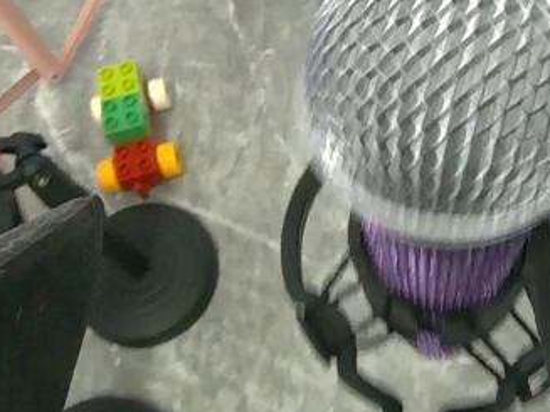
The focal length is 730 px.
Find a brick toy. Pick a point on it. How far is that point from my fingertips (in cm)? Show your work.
Where the fingertips would meet: at (314, 221), depth ≈ 14.9 cm
Brick toy: at (130, 98), depth ≈ 57.0 cm
Forward = object depth - fingertip depth = 57.0 - 14.9 = 42.1 cm
Right of the fingertips ≈ -16.2 cm
Down from the fingertips ≈ -4.7 cm
Total distance = √(forward² + right² + down²) = √(42.1² + (-16.2)² + (-4.7)²) = 45.4 cm
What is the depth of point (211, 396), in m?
0.501
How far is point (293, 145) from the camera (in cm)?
59.1
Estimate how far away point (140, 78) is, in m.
0.586
